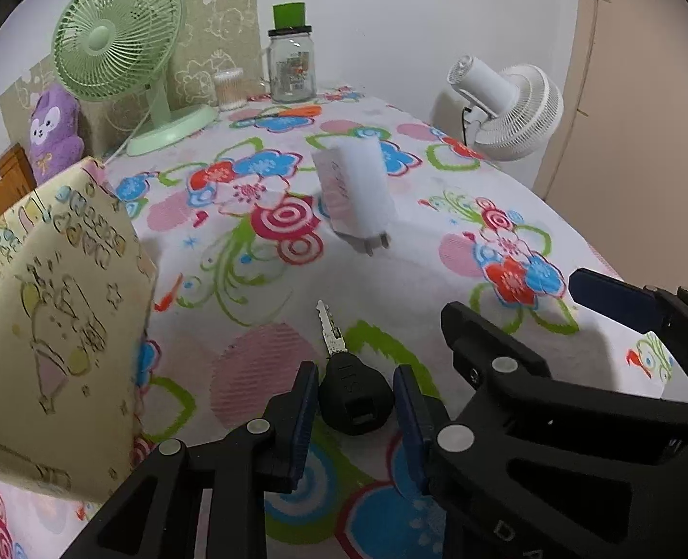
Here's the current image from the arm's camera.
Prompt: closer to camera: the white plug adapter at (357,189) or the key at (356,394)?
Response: key

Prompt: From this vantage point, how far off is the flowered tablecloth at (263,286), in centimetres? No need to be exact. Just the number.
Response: 17

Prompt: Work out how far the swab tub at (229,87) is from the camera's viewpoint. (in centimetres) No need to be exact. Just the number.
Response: 42

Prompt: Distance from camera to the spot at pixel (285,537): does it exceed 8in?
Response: no

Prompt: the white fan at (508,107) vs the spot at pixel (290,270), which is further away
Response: white fan at (508,107)

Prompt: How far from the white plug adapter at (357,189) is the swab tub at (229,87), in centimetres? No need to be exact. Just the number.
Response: 45

